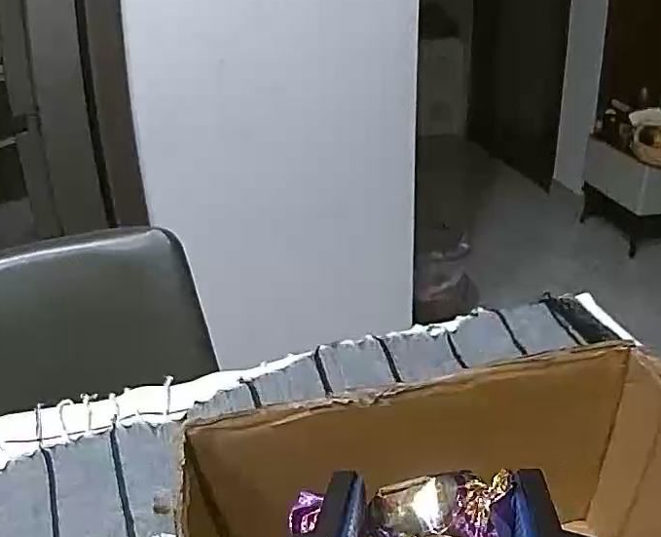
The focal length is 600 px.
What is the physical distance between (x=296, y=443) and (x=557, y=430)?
0.455ft

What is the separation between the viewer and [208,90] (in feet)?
3.768

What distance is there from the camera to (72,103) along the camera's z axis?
1.185 m

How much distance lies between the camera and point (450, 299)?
1.732 m

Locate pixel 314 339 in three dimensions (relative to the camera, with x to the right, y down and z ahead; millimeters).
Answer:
(-40, 177, 1499)

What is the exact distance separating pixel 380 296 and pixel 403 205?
247 mm

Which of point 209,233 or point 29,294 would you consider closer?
point 29,294

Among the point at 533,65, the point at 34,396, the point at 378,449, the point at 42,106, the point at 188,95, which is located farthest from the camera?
the point at 533,65

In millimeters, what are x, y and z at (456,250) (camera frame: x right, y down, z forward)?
(362, -53, 1712)

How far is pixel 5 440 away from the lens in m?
0.456

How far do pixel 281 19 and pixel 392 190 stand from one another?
0.469 metres

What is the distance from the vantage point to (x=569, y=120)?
247.2cm

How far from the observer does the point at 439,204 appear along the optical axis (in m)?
2.621

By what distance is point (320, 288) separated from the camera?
1436 mm

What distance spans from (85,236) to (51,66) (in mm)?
832

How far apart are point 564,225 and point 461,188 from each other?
56.5cm

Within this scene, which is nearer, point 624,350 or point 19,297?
point 624,350

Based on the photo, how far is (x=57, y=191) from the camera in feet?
4.478

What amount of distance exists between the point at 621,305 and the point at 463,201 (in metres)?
0.970

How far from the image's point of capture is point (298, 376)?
1.671ft

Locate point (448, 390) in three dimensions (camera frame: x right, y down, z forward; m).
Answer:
(0.053, 0.055, 0.265)

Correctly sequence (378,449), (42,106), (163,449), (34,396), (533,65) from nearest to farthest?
(378,449)
(163,449)
(34,396)
(42,106)
(533,65)

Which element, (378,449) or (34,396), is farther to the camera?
(34,396)
